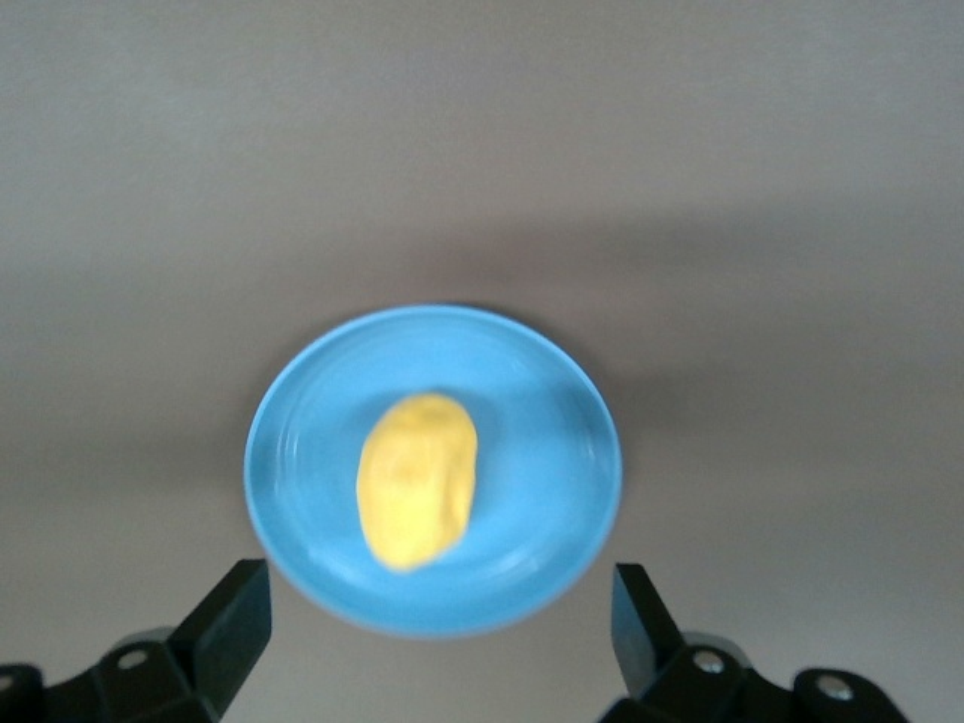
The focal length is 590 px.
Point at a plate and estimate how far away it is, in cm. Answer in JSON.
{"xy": [550, 463], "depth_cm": 32.9}
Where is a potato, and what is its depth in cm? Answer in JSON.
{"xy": [416, 467], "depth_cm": 27.8}
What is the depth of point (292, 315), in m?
0.303
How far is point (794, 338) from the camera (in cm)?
32.3
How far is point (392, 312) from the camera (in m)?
0.279
